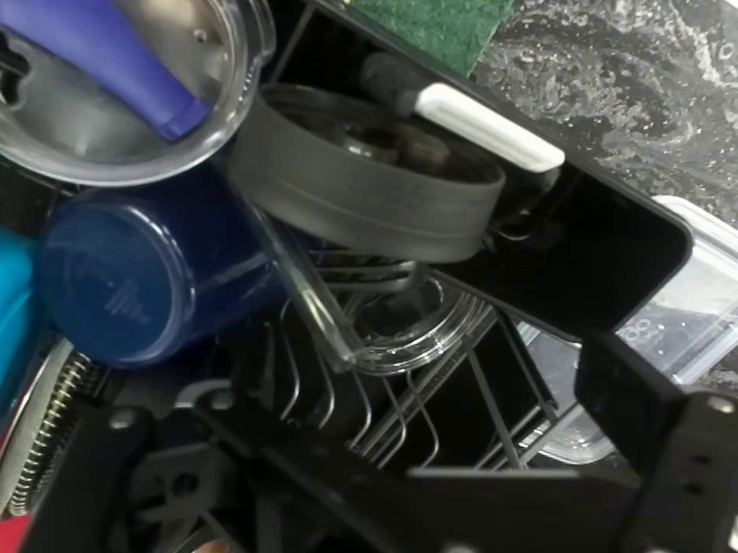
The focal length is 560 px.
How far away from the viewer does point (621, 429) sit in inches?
Around 5.7 inches

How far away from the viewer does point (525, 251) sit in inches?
Around 12.1 inches

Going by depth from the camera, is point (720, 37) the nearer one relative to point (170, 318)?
No

